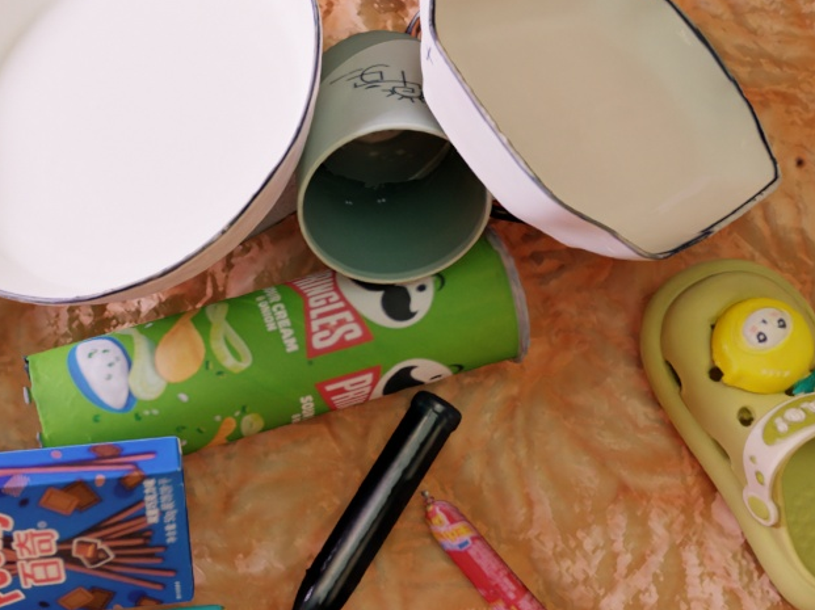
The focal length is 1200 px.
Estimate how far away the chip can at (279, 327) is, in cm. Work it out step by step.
Edge pixels: (39, 423), (523, 285)
Real size across the line of sight ≈ 24.2 cm
Size in the image = √((523 - 39)² + (423 - 285)²) = 503 px
Distance from the camera = focal length · real size / size in the image = 1200 · 24.2 / 503 = 57.7 cm
